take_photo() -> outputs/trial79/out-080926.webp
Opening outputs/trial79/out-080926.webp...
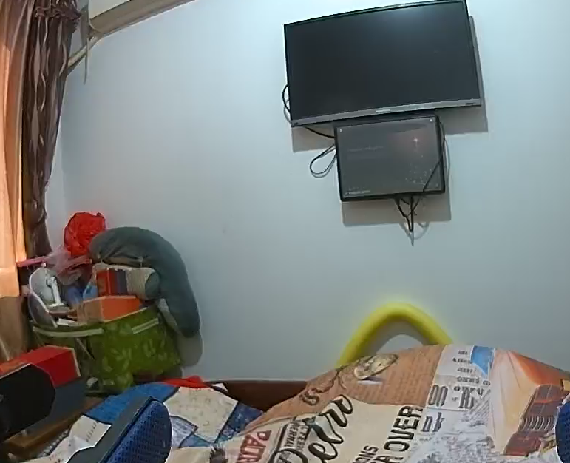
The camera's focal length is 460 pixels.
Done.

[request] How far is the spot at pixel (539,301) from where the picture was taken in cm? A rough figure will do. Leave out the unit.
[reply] 153
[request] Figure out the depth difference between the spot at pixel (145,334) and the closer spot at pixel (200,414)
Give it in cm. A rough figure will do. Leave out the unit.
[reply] 66
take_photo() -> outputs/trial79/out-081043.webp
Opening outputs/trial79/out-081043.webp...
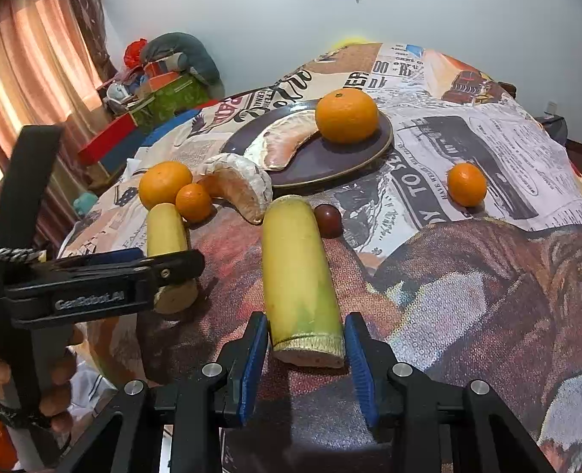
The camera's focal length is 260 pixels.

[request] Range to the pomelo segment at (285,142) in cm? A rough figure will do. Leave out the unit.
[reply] 27
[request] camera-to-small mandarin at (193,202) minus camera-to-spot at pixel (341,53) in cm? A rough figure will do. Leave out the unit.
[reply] -32
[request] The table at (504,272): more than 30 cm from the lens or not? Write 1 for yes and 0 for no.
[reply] 0
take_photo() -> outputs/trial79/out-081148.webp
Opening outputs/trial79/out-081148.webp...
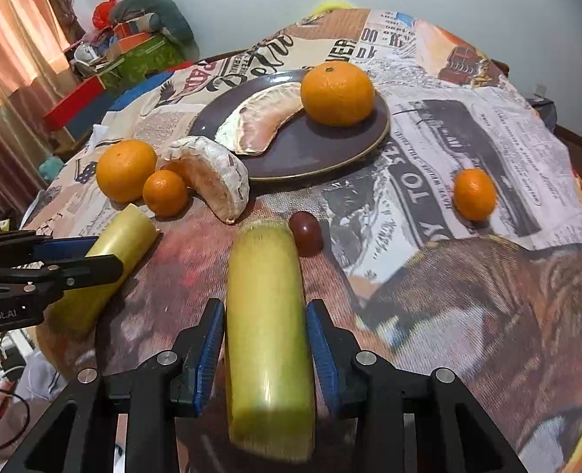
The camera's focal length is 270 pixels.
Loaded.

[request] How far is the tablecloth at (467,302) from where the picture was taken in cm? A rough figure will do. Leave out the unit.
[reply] 12
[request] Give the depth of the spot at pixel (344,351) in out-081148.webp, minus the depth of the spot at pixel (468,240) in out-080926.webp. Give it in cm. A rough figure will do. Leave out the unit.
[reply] -153
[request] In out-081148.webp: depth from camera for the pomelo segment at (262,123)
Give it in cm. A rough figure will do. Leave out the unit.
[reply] 23
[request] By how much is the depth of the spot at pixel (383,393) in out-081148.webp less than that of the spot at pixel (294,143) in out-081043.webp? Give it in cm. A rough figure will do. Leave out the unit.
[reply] 21
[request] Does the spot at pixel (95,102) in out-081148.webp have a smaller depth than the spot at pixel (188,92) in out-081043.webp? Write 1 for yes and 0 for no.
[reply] 1
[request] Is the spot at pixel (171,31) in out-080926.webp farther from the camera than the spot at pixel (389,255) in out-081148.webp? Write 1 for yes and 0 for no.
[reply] 1
